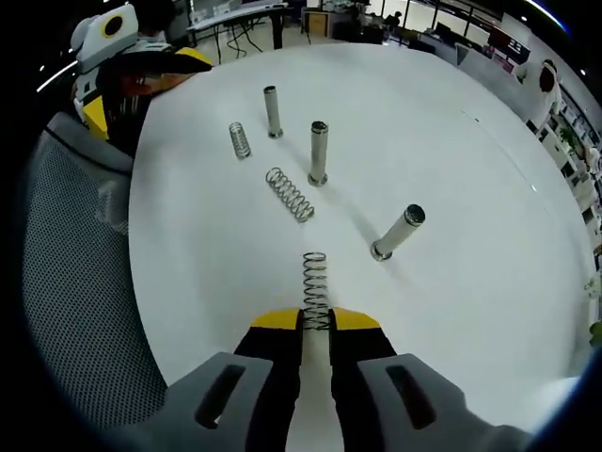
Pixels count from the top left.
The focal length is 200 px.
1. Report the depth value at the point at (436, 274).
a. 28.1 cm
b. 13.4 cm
b
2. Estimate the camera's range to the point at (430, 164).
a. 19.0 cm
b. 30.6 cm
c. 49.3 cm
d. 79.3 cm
a
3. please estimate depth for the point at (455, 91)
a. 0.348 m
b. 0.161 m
a
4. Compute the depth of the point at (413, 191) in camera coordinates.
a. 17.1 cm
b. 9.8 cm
a
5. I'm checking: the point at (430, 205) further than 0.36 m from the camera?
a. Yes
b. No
b
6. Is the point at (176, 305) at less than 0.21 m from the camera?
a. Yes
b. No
a
